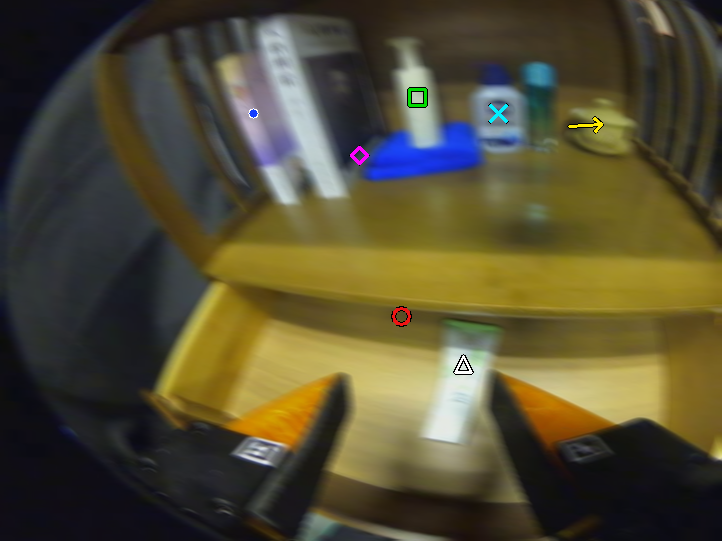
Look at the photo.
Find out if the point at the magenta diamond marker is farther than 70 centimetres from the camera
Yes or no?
No
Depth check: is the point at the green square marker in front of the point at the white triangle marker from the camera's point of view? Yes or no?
No
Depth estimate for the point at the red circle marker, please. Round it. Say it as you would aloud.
Thirty-two centimetres
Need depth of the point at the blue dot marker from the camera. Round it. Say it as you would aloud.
Twenty-six centimetres
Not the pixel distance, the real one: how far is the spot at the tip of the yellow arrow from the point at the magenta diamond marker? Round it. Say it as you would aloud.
Thirty-one centimetres
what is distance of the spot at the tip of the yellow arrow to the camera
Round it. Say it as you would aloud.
Twenty centimetres
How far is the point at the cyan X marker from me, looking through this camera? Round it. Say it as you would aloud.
Twenty-five centimetres
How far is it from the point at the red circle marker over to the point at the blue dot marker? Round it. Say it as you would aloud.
Thirty-one centimetres
